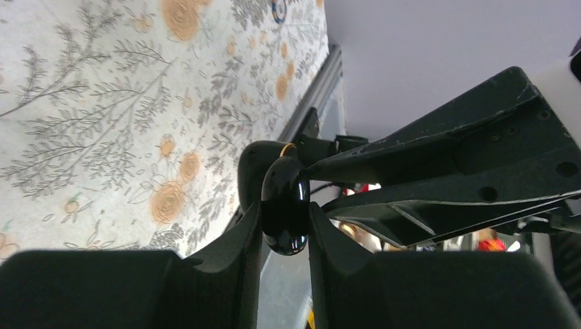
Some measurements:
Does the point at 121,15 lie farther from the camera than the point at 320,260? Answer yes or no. yes
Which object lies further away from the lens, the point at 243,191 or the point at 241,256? the point at 243,191
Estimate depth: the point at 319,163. ~15.2 cm
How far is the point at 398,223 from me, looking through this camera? ~17.7 cm
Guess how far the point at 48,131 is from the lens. ~17.9 cm
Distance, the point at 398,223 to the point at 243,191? ~9.4 cm
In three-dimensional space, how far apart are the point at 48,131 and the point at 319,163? ~16.8 cm
